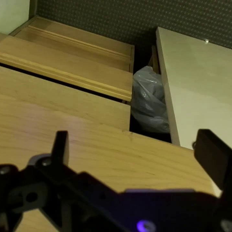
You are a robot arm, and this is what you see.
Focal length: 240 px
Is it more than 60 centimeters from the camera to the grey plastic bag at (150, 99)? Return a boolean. true
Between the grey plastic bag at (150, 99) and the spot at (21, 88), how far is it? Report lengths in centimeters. 55.2
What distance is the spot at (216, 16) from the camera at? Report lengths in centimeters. 137.5
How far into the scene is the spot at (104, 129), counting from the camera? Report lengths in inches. 10.1
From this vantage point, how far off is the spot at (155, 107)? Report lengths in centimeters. 105.4
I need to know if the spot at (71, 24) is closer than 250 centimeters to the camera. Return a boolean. true
